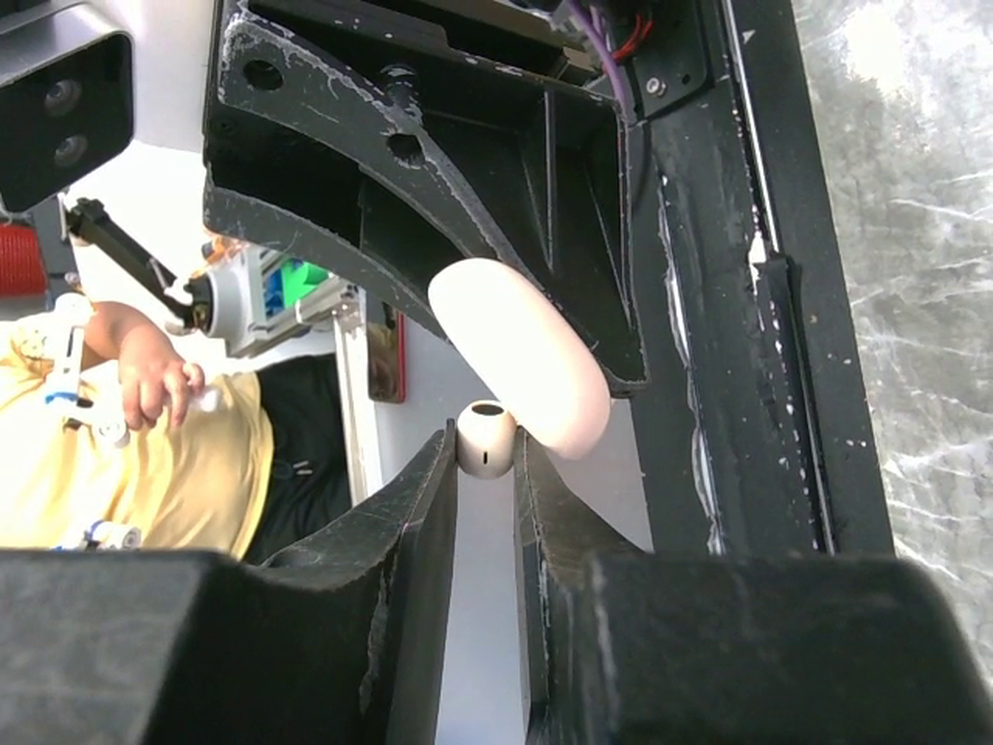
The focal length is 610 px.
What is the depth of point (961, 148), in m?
0.298
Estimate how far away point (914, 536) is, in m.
0.317
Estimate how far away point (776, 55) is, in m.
0.367
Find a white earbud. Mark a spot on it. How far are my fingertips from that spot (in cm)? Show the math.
Where the fingertips would meet: at (486, 445), depth ≈ 14.9 cm
White earbud: at (487, 427), depth ≈ 13.9 cm
Ahead = object depth − fingertip depth = 13.9 − 14.9 = -1.0 cm
Right of the fingertips ≈ 0.1 cm
Down from the fingertips ≈ -0.5 cm
Distance = √(ahead² + right² + down²) = √((-1.0)² + 0.1² + (-0.5)²) = 1.1 cm
